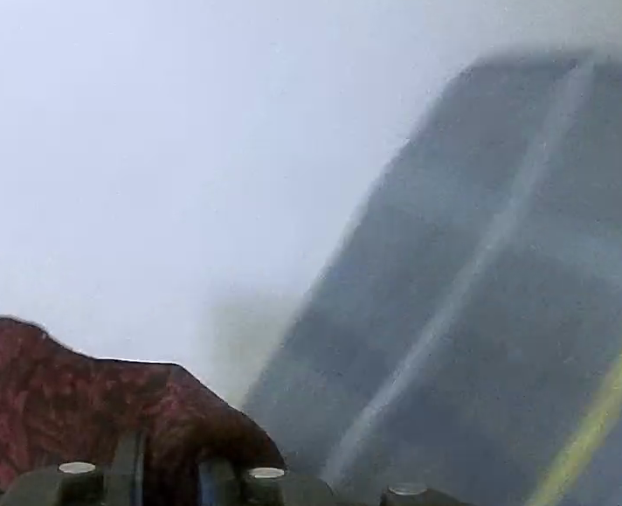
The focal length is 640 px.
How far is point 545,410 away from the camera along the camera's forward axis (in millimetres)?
270

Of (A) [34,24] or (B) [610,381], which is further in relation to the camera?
(A) [34,24]

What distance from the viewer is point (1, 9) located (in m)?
0.314

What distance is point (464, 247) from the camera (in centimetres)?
35.6

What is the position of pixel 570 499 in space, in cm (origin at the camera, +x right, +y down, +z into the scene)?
(11.0, 9.5, 23.7)

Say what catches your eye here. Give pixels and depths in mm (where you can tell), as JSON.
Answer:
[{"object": "sheet", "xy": [609, 317], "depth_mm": 270}, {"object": "red knit", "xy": [86, 405]}]

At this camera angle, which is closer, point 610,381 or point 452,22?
point 610,381

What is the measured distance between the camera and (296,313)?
0.420m

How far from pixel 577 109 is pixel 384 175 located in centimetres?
14.2

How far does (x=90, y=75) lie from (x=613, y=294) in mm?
297

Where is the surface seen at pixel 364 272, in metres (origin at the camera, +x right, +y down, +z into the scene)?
(0.033, 0.011, 0.398)

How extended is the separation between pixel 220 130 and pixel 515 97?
0.610ft

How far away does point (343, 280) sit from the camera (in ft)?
1.332

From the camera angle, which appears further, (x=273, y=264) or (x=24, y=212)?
(x=273, y=264)

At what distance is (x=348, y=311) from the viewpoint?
0.390 meters

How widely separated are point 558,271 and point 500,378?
2.33 inches

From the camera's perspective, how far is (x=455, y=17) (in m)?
0.434

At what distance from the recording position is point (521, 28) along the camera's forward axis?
0.459m
